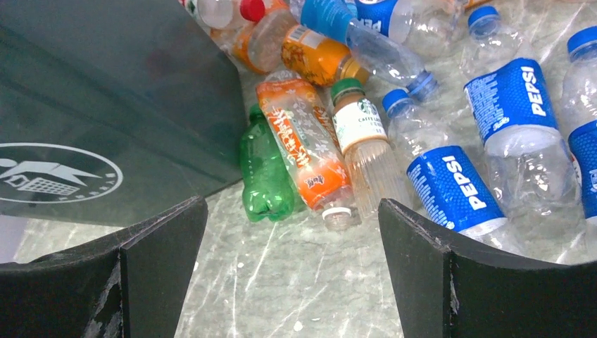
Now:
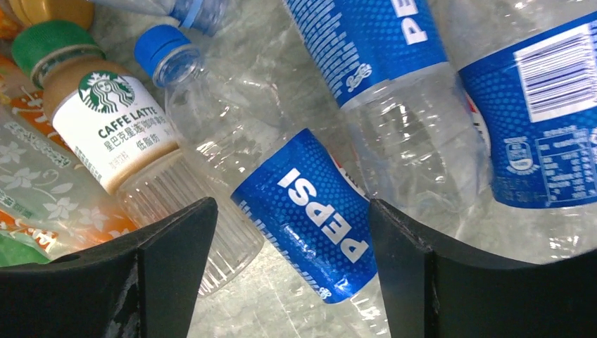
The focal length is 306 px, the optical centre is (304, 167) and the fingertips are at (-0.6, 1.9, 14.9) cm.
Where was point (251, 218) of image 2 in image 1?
[418, 176]
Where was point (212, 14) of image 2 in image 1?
[426, 91]
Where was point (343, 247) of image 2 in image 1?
[471, 200]
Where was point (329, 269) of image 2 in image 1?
[458, 209]
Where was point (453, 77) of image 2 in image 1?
[560, 138]
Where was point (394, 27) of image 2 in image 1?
[527, 105]
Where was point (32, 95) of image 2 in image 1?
[320, 108]
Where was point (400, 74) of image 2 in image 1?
[525, 123]
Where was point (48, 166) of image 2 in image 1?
[320, 132]
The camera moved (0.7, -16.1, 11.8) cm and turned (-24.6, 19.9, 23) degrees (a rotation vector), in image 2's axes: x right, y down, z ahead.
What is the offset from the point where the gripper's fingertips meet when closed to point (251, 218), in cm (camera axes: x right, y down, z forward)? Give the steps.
Same point in image 1: (418, 176)
Lens distortion: small
With the camera's turn undone = (418, 176) rotated by (24.6, -19.9, -23) degrees = (281, 16)
Disparity in y = 16 - 218 = -202 px
Pixels from centre = 16 - 167 = -151 px
Depth = (focal length * move down - pixels from centre * move ahead) / disparity = (306 * (-16.1) - (-151) * 11.8) / (-202) = (-4926.6 - (-1781.8)) / (-202) = -3144.8 / (-202) = 15.6 cm
Right of the camera = (x - centre x) * depth / focal length = (251 - 304) * 15.6 / 306 = -2.7 cm
Down from the camera = (y - centre y) * depth / focal length = (218 - 167) * 15.6 / 306 = 2.6 cm
From the fingertips = (right, down, depth) - fingertips = (-2.7, 2.6, 15.6) - (-0.6, 1.9, 14.9) = (-2.1, 0.7, 0.7) cm
If I closed now, would that point be between the fingertips? maybe
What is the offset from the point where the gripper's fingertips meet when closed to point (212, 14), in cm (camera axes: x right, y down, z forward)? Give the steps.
Same point in image 1: (426, 91)
Lens distortion: small
With the camera's turn undone = (426, 91) rotated by (24.6, -19.9, -23) degrees = (255, -95)
Disparity in y = -95 - 14 = -109 px
Pixels from centre = -95 - 167 = -262 px
Depth = (focal length * move down - pixels from centre * move ahead) / disparity = (306 * (-16.1) - (-262) * 11.8) / (-109) = (-4926.6 - (-3091.6)) / (-109) = -1835 / (-109) = 16.8 cm
Right of the camera = (x - centre x) * depth / focal length = (212 - 304) * 16.8 / 306 = -5.1 cm
Down from the camera = (y - centre y) * depth / focal length = (14 - 167) * 16.8 / 306 = -8.4 cm
From the fingertips = (right, down, depth) - fingertips = (-5.1, -8.4, 16.8) - (-0.6, 1.9, 14.9) = (-4.5, -10.3, 1.9) cm
If I closed now, would that point be between the fingertips? no
